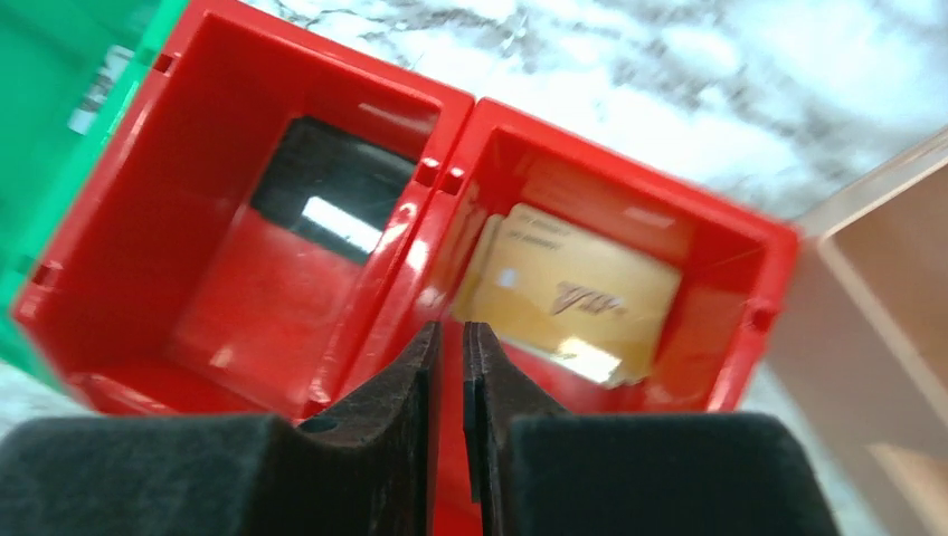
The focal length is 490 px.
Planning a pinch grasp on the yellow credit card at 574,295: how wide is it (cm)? 6.2 cm.
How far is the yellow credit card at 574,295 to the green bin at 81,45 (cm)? 29.1 cm.
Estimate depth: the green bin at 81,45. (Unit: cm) 25.7 cm.
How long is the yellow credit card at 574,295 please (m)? 0.088 m.
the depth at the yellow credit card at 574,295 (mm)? 228 mm.
